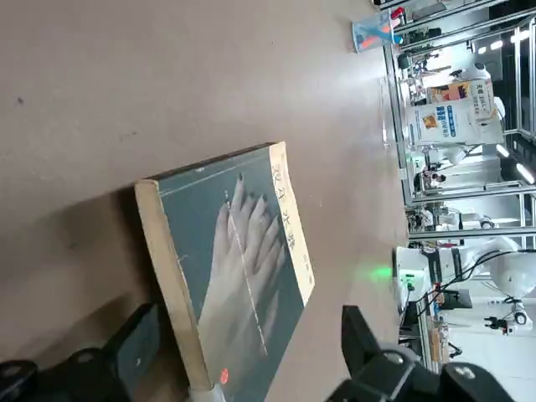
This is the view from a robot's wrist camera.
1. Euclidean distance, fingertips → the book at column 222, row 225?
around 60 mm
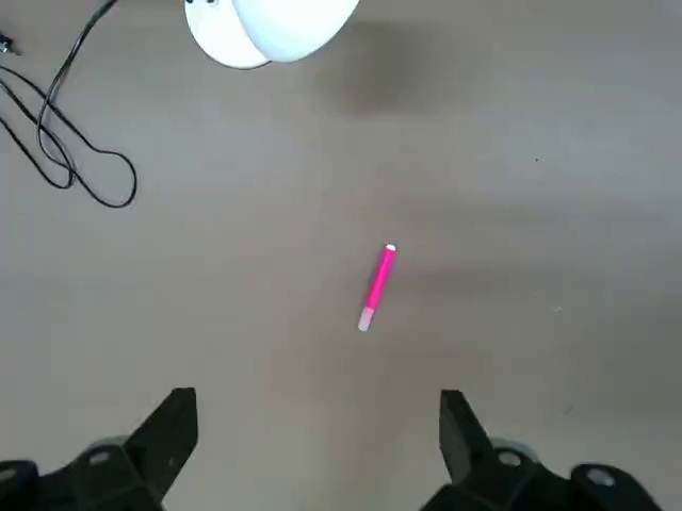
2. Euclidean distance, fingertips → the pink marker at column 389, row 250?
around 444 mm
